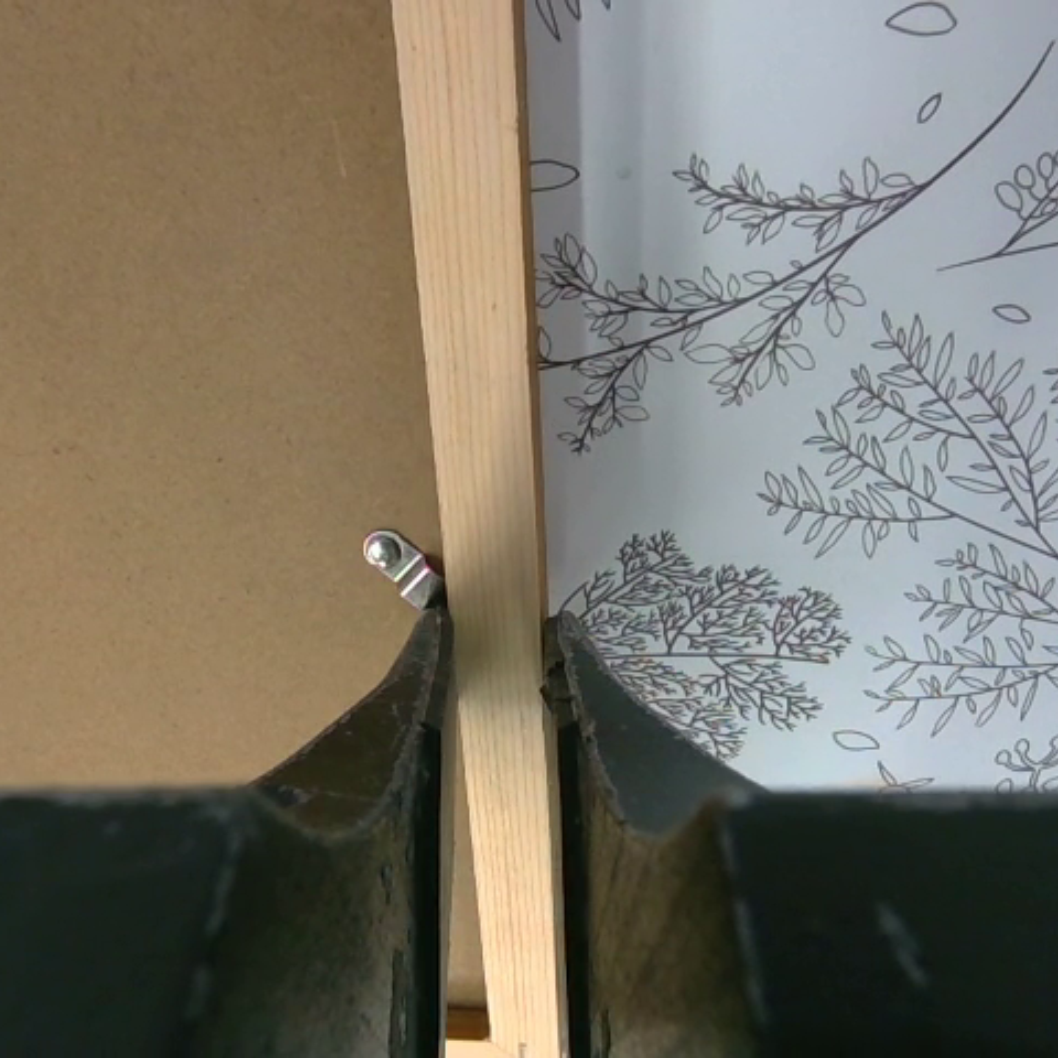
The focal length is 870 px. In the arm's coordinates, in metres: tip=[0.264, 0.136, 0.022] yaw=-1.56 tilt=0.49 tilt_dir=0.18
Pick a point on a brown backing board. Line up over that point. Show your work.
Brown backing board: at (117, 373)
Where the gripper would land: (501, 634)
Offset right in the picture ~ -0.064 m
Offset up in the picture ~ 0.044 m
Picture right, in the arm's axes = (cos(yaw), sin(yaw)) = (cos(-1.56), sin(-1.56)) = (0.011, -1.000)
Picture up, in the arm's axes = (-sin(yaw), cos(yaw)) = (1.000, 0.011)
Move = offset right * picture right + offset up * picture up = -0.064 * (0.011, -1.000) + 0.044 * (1.000, 0.011) = (0.043, 0.064) m
New position = tip + move = (0.264, 0.136) + (0.043, 0.064) = (0.307, 0.200) m
Length of the move = sqrt(0.043**2 + 0.064**2) = 0.077 m
Lined up before moving (within 0.02 m)? 0.077 >= 0.02, so no
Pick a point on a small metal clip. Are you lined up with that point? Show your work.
Small metal clip: at (389, 549)
Where the gripper would land: (501, 634)
Offset right in the picture ~ -0.020 m
Offset up in the picture ~ 0.013 m
Picture right, in the arm's axes = (cos(yaw), sin(yaw)) = (cos(-1.56), sin(-1.56)) = (0.011, -1.000)
Picture up, in the arm's axes = (-sin(yaw), cos(yaw)) = (1.000, 0.011)
Move = offset right * picture right + offset up * picture up = -0.020 * (0.011, -1.000) + 0.013 * (1.000, 0.011) = (0.013, 0.020) m
New position = tip + move = (0.264, 0.136) + (0.013, 0.020) = (0.277, 0.156) m
Length of the move = sqrt(0.013**2 + 0.020**2) = 0.024 m
Lined up (within 0.02 m)? 0.024 >= 0.02, so no
